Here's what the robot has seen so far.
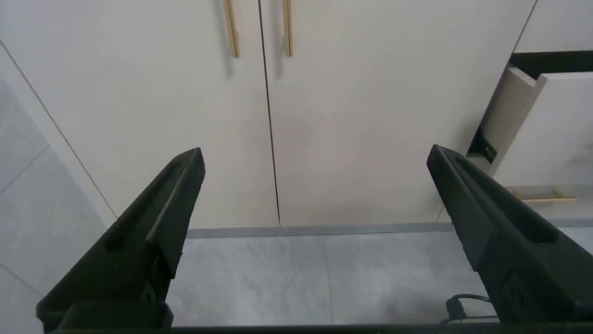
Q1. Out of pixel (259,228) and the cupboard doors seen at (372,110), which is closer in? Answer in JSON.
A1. {"answer": "cupboard doors seen at (372,110)"}

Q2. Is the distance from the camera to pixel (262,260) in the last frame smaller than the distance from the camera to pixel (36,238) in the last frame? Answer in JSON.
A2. {"answer": false}

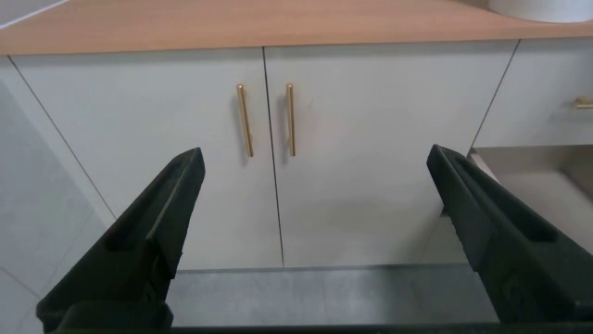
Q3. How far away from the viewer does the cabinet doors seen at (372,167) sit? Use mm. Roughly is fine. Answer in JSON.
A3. {"answer_mm": 635}

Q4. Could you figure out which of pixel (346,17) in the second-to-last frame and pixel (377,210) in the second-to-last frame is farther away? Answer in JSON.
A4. {"answer": "pixel (377,210) in the second-to-last frame"}

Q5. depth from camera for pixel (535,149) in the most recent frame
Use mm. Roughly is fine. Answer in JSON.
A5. {"answer_mm": 748}

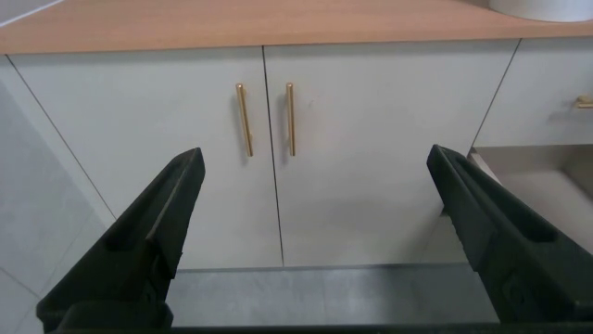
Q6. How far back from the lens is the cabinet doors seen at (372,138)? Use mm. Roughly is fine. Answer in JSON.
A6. {"answer_mm": 582}

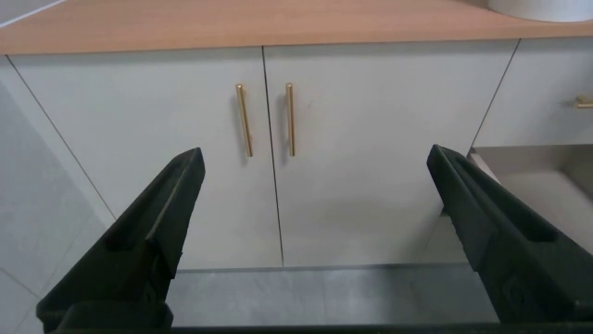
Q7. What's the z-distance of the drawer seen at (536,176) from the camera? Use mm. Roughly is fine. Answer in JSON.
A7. {"answer_mm": 796}

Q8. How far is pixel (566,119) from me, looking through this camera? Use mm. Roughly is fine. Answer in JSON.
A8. {"answer_mm": 561}

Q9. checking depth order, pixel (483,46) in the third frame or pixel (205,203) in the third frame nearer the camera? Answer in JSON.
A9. {"answer": "pixel (483,46) in the third frame"}

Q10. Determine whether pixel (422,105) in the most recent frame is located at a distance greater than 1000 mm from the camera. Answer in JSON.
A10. {"answer": false}

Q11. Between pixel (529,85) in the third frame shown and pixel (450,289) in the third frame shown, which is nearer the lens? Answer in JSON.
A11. {"answer": "pixel (529,85) in the third frame shown"}

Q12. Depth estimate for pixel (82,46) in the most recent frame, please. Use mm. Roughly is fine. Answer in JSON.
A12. {"answer_mm": 443}

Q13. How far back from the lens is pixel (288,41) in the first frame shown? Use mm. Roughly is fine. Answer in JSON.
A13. {"answer_mm": 446}

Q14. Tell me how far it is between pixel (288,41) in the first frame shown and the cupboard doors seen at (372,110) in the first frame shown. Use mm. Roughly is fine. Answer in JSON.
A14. {"answer_mm": 201}

